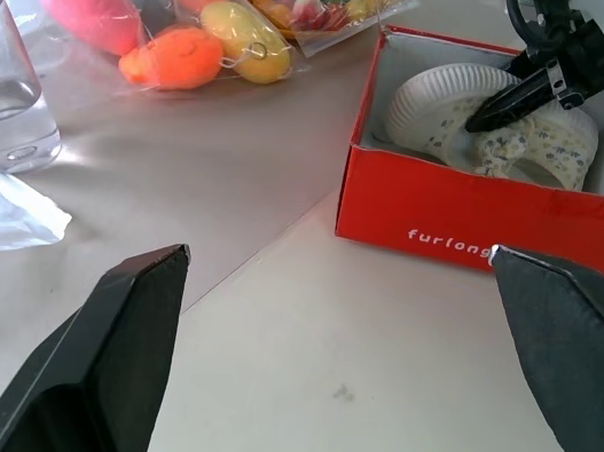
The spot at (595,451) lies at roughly 7 cm from the camera.
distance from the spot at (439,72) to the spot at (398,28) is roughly 5 cm
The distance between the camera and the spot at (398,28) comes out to 35 cm.
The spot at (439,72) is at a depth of 33 cm.
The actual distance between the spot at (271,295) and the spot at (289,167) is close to 11 cm.
